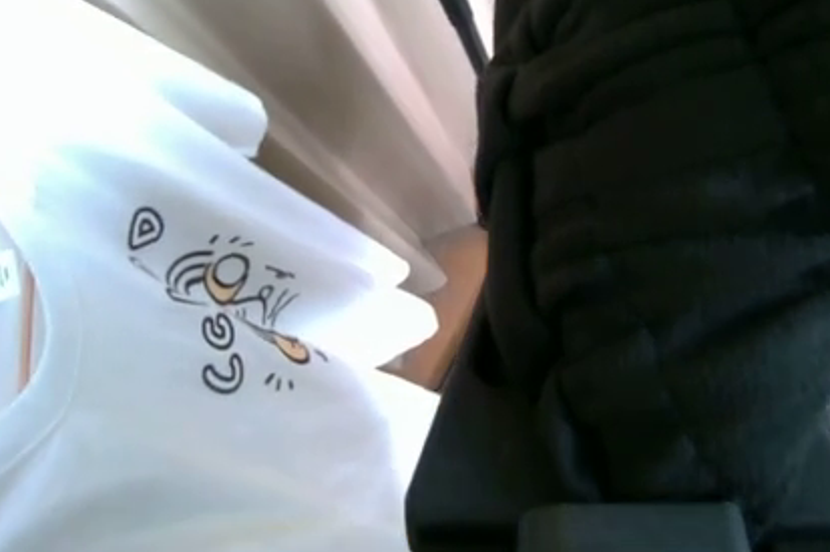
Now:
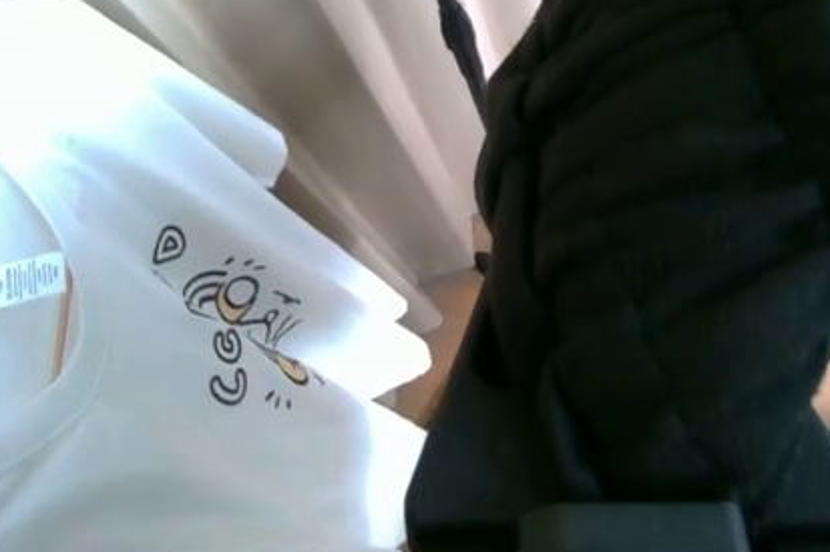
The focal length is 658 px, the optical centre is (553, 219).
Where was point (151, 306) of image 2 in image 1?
[129, 298]
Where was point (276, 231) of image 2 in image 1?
[264, 205]
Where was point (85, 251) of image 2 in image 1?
[48, 247]
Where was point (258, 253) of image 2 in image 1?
[245, 229]
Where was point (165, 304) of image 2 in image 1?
[146, 294]
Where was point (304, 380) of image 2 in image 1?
[305, 358]
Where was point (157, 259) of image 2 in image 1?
[133, 245]
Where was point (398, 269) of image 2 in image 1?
[398, 232]
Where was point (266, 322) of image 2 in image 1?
[261, 298]
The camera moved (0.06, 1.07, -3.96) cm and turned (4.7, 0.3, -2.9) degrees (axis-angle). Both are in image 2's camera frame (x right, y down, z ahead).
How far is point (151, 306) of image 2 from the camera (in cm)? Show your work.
Same point in image 1: (129, 298)
Lens distortion: small
Corrected for the turn = (129, 298) rotated by (-4.7, -0.3, 2.9) degrees = (114, 332)
Shift in x = 114 − 151 = -37 px
Pixels from centre = 114 − 553 = -439 px
Depth = (focal length × move right − pixels from centre × move ahead) ÷ shift = (658 × 0.06 − (-439) × (-3.96)) ÷ (-37) = (39.48 − 1738.44) ÷ (-37) = -1698.96 ÷ (-37) = 45.9 cm
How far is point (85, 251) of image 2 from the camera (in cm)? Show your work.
Same point in image 1: (48, 247)
Lens distortion: too large to triangulate
Depth ≈ 41.6 cm
